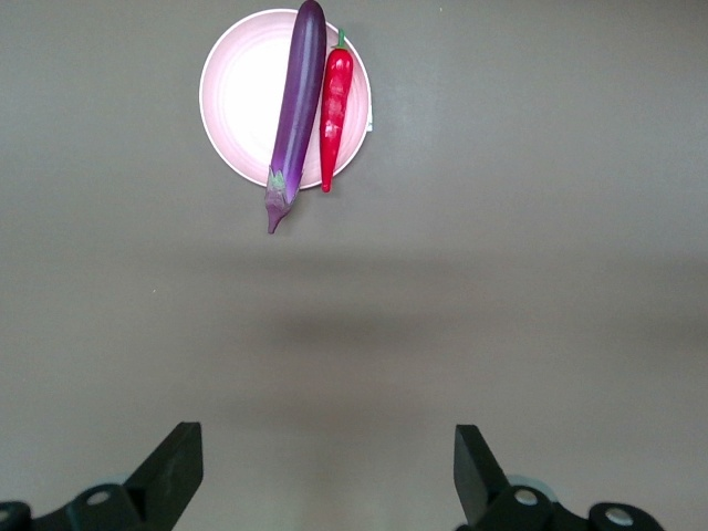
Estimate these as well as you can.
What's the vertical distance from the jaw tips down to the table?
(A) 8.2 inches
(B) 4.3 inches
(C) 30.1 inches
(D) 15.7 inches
(D) 15.7 inches

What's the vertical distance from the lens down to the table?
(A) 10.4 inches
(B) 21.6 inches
(B) 21.6 inches

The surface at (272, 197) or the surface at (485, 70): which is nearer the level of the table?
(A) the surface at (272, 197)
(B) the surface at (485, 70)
(B) the surface at (485, 70)

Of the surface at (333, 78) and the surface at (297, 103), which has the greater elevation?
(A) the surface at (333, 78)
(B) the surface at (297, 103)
(B) the surface at (297, 103)

